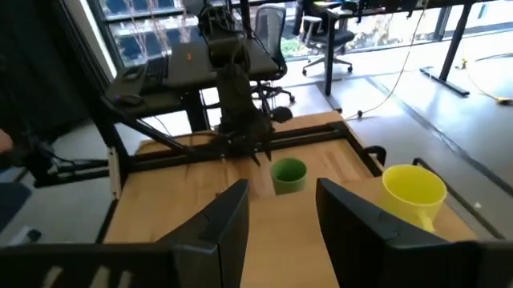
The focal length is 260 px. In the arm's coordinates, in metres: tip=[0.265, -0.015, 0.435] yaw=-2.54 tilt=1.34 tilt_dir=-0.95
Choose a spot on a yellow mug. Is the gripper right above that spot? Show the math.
Yellow mug: at (414, 196)
Spot straight below the gripper: below the picture
Offset right in the picture ≈ 0.221 m
Offset up in the picture ≈ 0.229 m
Picture right, in the arm's axes = (cos(yaw), sin(yaw)) = (cos(-2.54), sin(-2.54)) = (-0.824, -0.566)
Picture up, in the arm's axes = (-sin(yaw), cos(yaw)) = (0.566, -0.824)
Move = offset right * picture right + offset up * picture up = 0.221 * (-0.824, -0.566) + 0.229 * (0.566, -0.824) = (-0.052, -0.314) m
Goal = tip + move = (0.265, -0.015) + (-0.052, -0.314) = (0.213, -0.329) m
Distance to move = sqrt((-0.052)^2 + (-0.314)^2) = 0.318 m
Lined up (within 0.02 m)? 0.318 >= 0.02, so no
